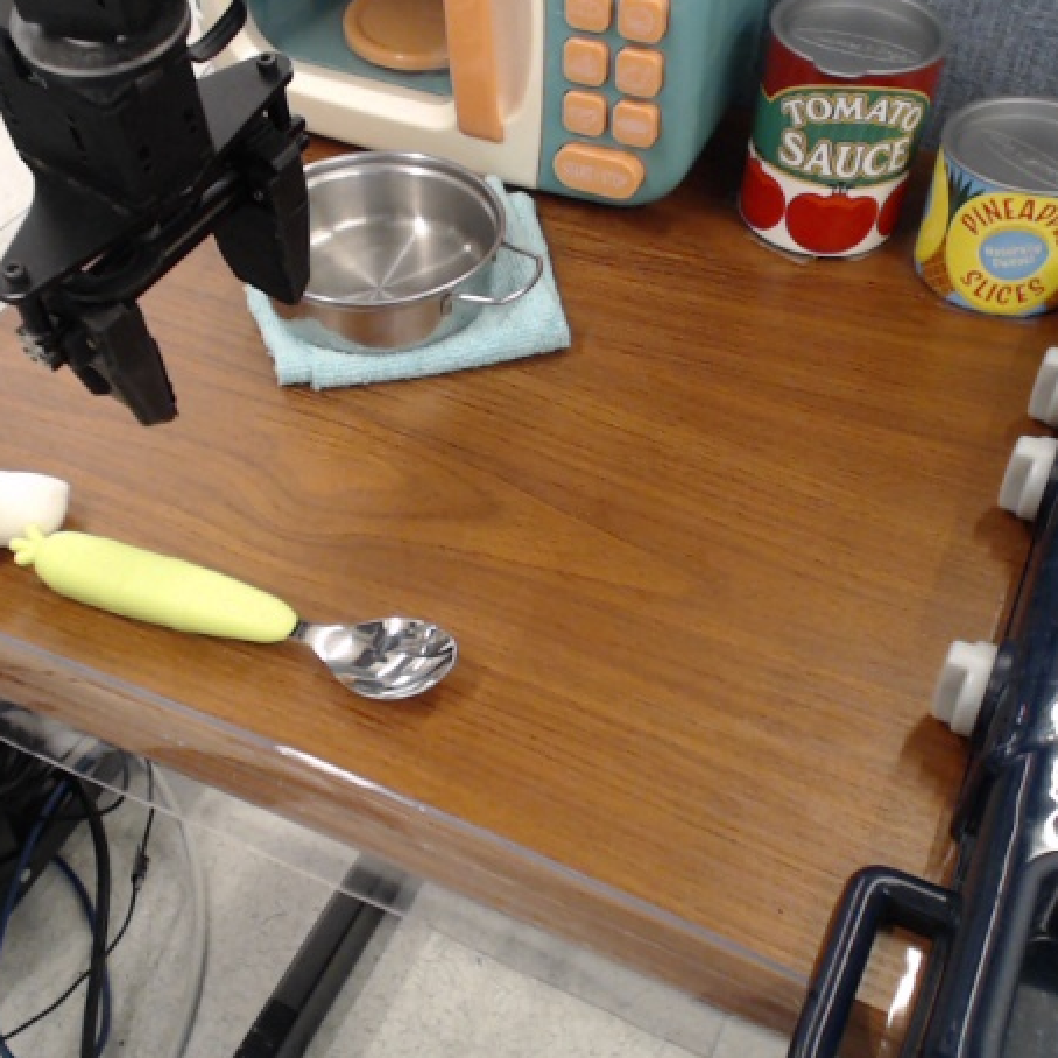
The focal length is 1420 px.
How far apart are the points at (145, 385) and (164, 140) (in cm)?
6.6
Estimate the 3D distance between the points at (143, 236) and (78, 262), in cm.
3.2
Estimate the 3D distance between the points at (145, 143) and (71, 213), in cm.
2.8
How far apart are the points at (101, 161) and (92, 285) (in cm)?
3.0
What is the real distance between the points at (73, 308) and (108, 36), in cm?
6.9
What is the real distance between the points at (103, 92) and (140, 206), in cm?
3.4
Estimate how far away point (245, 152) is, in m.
0.379
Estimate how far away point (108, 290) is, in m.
0.354
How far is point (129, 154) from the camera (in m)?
0.328
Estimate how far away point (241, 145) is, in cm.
37.8
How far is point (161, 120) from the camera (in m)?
0.332
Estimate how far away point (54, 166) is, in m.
0.351
